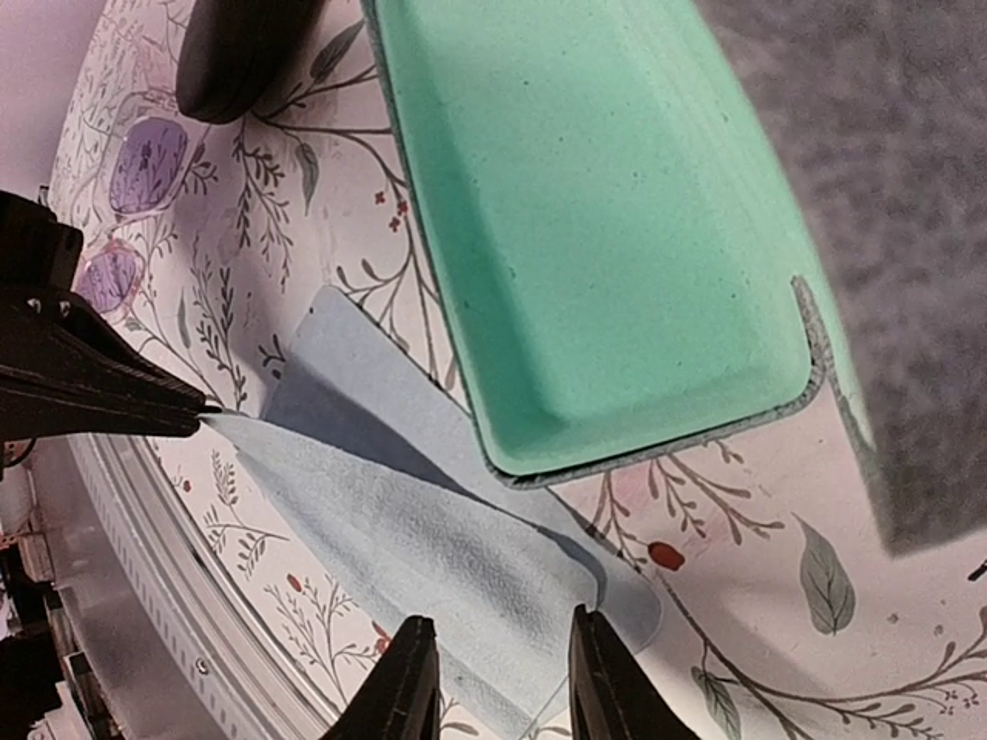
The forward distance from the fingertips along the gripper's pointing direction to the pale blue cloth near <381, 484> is 0.051 m.
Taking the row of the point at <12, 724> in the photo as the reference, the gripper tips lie above it.
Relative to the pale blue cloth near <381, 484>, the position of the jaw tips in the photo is lower.
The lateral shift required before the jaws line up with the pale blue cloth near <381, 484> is 0.033 m to the left.
